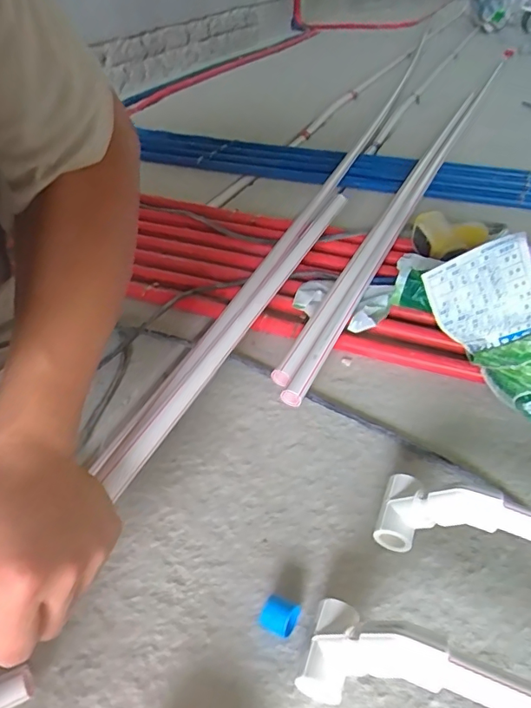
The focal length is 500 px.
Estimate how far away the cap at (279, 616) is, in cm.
35.1
